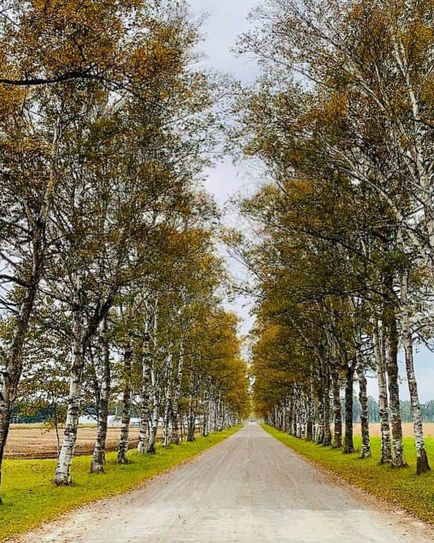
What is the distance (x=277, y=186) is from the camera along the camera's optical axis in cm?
2736

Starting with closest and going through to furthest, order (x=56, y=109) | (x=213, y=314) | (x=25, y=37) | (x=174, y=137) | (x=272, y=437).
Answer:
(x=25, y=37)
(x=56, y=109)
(x=174, y=137)
(x=213, y=314)
(x=272, y=437)

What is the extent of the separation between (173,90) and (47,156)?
17.5ft

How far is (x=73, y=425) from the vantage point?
21458 mm

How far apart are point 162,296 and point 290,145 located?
61.0ft

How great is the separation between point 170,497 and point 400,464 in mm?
11430

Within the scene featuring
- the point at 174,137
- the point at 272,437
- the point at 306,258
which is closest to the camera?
the point at 174,137

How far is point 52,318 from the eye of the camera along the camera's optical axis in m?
23.2

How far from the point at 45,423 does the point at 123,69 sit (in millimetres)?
19127

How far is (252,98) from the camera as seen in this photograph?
21383 millimetres

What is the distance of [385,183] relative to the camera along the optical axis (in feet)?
70.9

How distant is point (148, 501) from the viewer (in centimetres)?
1720

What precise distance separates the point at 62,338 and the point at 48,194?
844 cm

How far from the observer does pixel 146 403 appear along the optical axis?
113 ft

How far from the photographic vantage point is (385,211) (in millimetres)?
22730

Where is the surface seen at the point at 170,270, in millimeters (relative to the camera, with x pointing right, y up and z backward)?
(-2114, 81, -27829)

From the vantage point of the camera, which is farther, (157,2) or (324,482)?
(324,482)

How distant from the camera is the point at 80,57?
12461mm

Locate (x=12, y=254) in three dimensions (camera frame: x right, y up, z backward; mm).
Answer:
(-6407, 579, -19322)

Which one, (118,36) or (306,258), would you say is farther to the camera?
(306,258)

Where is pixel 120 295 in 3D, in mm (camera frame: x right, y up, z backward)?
(-4010, -927, -25660)

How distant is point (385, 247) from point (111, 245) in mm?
10803
